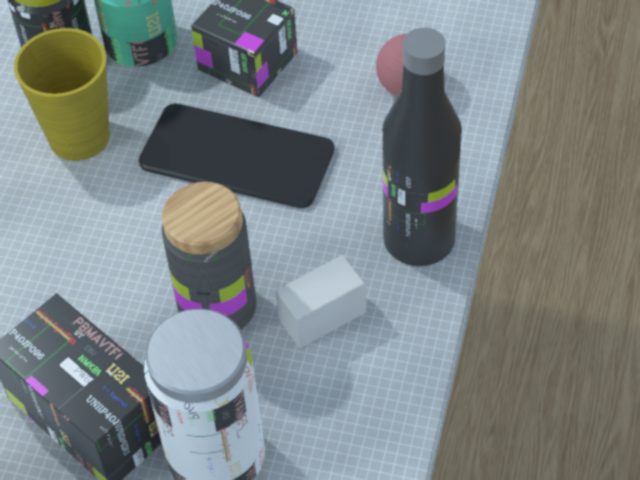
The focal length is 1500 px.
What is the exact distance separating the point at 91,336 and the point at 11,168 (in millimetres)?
255

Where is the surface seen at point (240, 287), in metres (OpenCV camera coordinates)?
(-0.061, 0.036, 1.146)

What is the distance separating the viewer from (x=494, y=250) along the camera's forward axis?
7.115 ft

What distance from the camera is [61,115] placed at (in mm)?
1243

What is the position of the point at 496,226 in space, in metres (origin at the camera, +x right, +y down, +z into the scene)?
(0.258, -0.020, 2.194)

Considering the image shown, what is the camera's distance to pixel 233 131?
51.43 inches

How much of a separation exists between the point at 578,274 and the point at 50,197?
104.9cm

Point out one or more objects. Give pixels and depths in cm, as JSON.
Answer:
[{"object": "bottle", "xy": [421, 157], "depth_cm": 111.2}, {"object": "box", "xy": [245, 42], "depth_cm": 129.9}]

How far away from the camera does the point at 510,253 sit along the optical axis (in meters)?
2.165

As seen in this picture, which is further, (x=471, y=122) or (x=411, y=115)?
(x=471, y=122)

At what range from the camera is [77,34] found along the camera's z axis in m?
1.263

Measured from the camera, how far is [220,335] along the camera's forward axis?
1012mm

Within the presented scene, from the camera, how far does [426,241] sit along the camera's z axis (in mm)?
1197

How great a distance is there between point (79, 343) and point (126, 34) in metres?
0.339

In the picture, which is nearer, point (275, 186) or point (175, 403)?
point (175, 403)

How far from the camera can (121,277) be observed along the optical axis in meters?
1.229

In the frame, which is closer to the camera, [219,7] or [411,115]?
[411,115]

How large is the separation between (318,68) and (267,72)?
53mm
